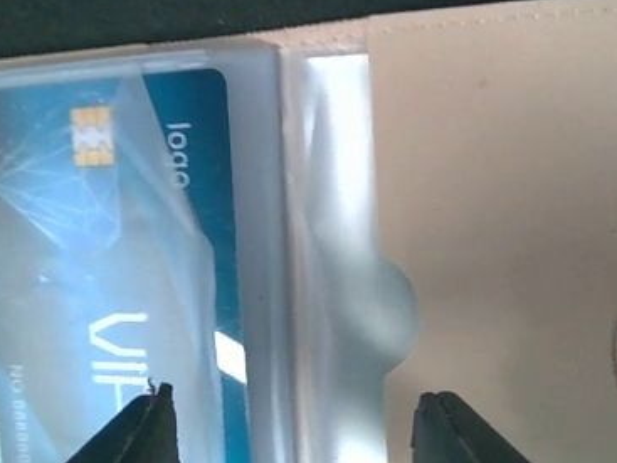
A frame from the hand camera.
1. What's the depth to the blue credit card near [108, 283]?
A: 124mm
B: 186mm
A
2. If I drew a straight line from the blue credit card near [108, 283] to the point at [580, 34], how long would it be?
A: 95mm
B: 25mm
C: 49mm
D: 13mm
A
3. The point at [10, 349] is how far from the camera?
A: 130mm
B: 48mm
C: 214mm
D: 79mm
A
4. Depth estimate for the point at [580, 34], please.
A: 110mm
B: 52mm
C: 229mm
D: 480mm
A
